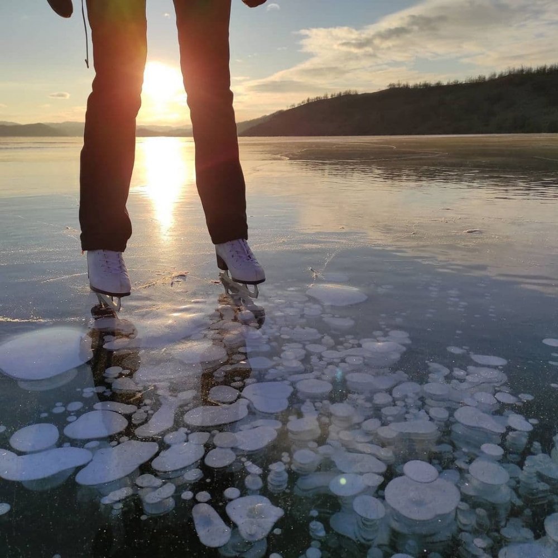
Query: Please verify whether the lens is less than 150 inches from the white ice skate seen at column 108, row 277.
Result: yes
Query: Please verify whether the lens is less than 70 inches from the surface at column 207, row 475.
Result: yes
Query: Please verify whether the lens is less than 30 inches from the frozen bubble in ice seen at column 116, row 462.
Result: no
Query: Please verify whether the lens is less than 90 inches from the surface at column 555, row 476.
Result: yes
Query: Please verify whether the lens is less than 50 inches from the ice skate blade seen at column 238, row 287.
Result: no
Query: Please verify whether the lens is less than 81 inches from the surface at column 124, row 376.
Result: yes
